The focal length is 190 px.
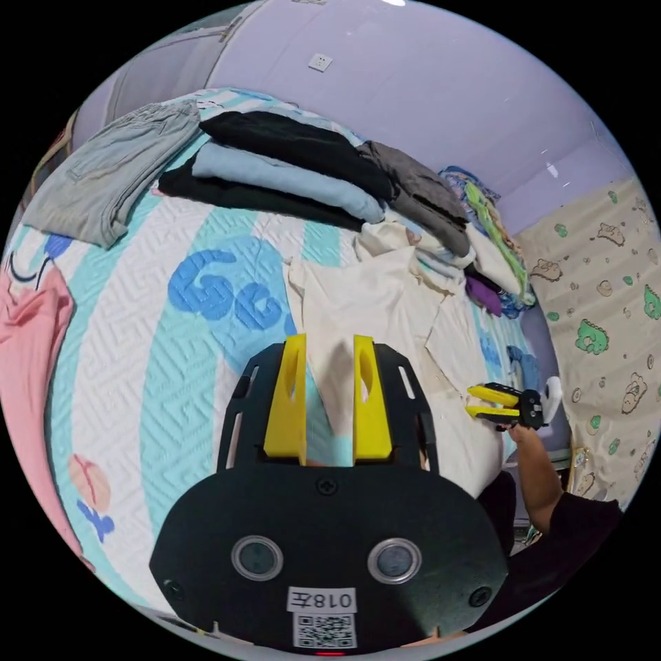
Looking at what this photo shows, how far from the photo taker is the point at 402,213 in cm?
33.6

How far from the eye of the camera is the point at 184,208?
0.18 m

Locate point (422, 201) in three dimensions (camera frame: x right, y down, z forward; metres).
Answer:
(0.192, -0.288, 0.328)

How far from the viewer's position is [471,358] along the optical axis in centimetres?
42.5

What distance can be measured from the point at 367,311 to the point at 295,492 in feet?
0.83

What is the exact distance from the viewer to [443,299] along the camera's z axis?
16.97 inches

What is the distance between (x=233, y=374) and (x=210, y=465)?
8.6cm

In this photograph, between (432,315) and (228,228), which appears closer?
(228,228)

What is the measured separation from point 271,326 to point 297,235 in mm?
156

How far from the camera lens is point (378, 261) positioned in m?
0.31

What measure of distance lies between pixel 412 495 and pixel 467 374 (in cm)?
45.0

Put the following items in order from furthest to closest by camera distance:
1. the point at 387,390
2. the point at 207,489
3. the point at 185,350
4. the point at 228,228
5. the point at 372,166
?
1. the point at 372,166
2. the point at 228,228
3. the point at 185,350
4. the point at 387,390
5. the point at 207,489

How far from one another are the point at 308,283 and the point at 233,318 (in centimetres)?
10.5

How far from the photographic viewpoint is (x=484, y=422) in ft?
1.18

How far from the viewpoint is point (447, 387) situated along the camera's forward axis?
325 millimetres

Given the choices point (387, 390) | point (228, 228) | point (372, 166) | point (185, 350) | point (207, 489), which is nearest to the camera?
point (207, 489)

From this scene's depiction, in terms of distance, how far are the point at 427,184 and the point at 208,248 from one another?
49.1 centimetres

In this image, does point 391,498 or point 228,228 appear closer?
point 391,498

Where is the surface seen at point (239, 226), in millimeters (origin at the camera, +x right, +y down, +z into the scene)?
(-128, -151, 223)

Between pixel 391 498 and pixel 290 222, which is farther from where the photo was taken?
pixel 290 222

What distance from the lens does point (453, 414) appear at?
307 mm

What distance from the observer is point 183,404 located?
131 millimetres

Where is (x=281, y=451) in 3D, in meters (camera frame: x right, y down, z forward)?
(-0.018, 0.041, 0.061)
